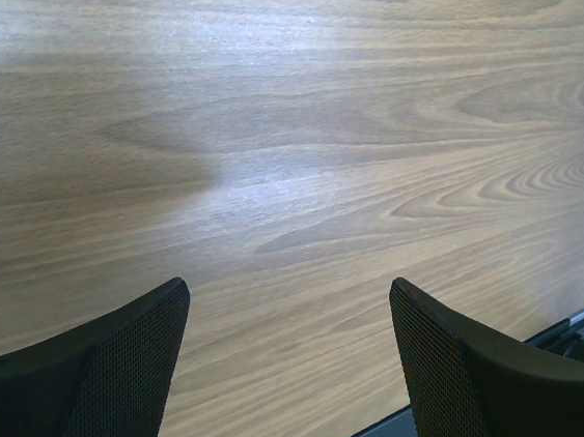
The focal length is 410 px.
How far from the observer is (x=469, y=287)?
0.341m

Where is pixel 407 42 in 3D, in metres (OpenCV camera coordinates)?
(0.066, -0.100, 0.232)

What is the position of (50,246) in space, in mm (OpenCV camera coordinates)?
(-99, 12, 168)

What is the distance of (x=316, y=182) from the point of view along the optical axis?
0.228 metres

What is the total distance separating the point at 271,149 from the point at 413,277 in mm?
155

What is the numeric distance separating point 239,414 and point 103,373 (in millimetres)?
183

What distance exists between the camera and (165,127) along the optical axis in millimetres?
179

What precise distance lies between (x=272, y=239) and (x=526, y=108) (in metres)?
0.231

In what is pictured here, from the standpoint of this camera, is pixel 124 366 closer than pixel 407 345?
Yes

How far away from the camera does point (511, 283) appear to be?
378mm

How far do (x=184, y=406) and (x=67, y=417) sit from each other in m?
0.166

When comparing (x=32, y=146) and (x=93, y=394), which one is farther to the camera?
(x=32, y=146)

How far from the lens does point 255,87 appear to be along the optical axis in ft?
0.638

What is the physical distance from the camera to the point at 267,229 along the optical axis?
0.220 m

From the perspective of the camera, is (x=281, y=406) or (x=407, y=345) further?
(x=281, y=406)

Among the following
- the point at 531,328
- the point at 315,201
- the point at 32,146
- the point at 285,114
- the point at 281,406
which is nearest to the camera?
the point at 32,146

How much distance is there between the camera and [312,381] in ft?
0.896

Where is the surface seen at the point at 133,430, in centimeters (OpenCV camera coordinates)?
(-4.0, 5.4, 10.1)

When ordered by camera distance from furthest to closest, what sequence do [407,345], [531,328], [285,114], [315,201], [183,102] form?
1. [531,328]
2. [315,201]
3. [285,114]
4. [183,102]
5. [407,345]

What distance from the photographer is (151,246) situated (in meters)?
0.190

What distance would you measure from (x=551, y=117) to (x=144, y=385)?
36.2 cm

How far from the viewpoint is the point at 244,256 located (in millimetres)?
217

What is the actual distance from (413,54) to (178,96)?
0.460 ft
